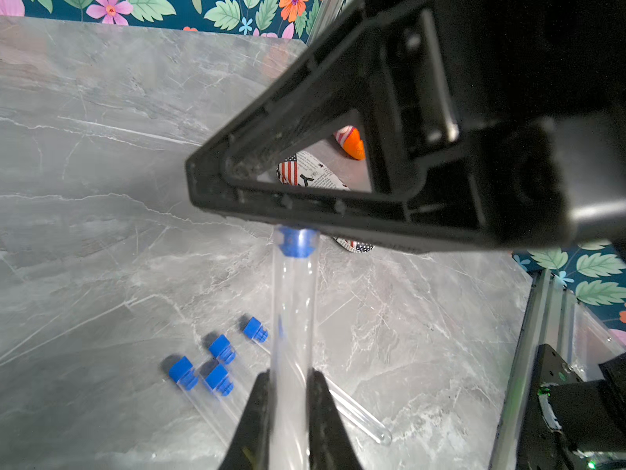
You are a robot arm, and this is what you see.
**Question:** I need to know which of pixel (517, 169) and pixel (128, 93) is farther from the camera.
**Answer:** It would be pixel (128, 93).

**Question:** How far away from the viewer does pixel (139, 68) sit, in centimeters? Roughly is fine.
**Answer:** Approximately 35 cm.

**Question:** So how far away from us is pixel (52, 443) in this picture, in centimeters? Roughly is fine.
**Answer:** 15 cm from the camera.

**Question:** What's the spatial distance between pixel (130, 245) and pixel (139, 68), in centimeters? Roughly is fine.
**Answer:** Around 26 cm, point to point.

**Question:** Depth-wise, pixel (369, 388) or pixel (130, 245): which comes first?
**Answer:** Pretty sure it's pixel (130, 245).

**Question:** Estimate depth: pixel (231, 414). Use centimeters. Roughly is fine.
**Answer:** Pixel (231, 414) sits about 20 cm away.

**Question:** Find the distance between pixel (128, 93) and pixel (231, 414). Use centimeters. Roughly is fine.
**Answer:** Around 36 cm, point to point.

